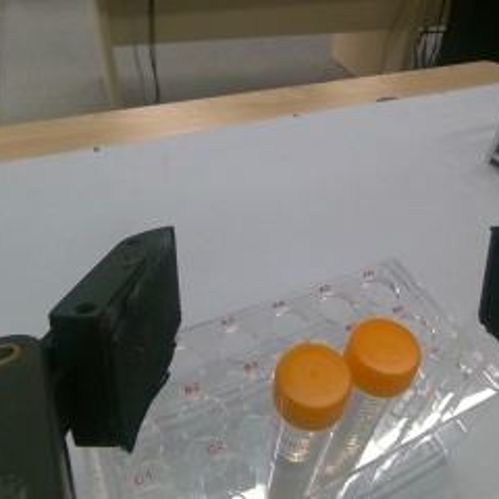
Measured across, the orange cap at (310, 383) comes to 2.0 cm.
Along the camera's viewing axis, the orange cap at (310, 383) is 11.8 cm out.
